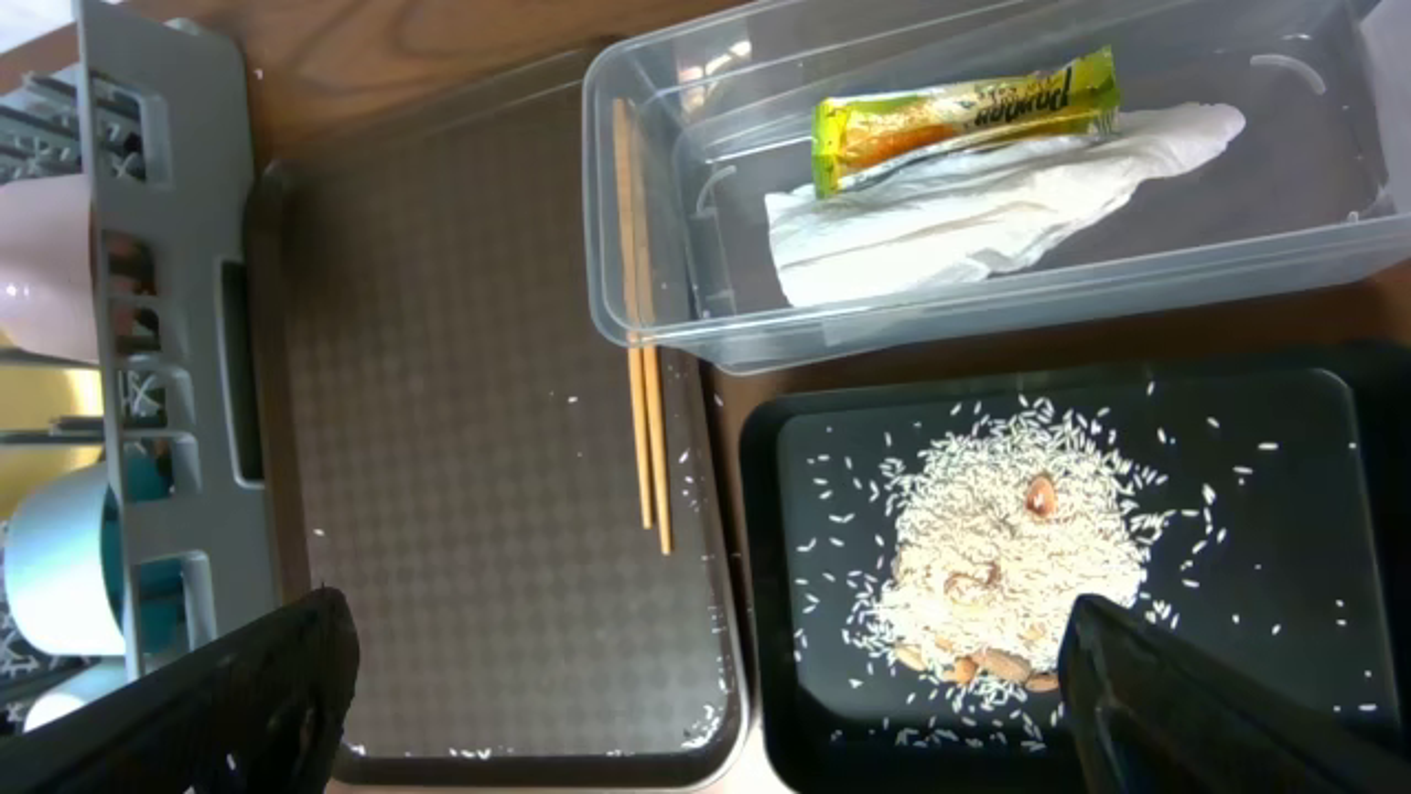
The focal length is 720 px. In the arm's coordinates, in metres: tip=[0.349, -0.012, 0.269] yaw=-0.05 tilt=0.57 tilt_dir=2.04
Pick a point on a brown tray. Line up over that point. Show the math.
Brown tray: at (552, 638)
Where the gripper would land: (868, 497)
Error right in the image ≈ -0.176 m
Error up in the image ≈ -0.086 m
Image right, in the arm's axes = (cos(yaw), sin(yaw)) = (cos(-0.05), sin(-0.05)) = (0.999, -0.050)
Image up, in the arm's axes = (-sin(yaw), cos(yaw)) = (0.050, 0.999)
Move = error right × image right + error up × image up = -0.176 × (0.999, -0.050) + (-0.086) × (0.050, 0.999) = (-0.180, -0.077) m
Goal = tip + move = (0.349, -0.012) + (-0.180, -0.077) = (0.169, -0.089) m
Length of the move = √((-0.180)² + (-0.077)²) = 0.196 m
Lined up before moving (within 0.02 m)? 0.196 ≥ 0.02, so no
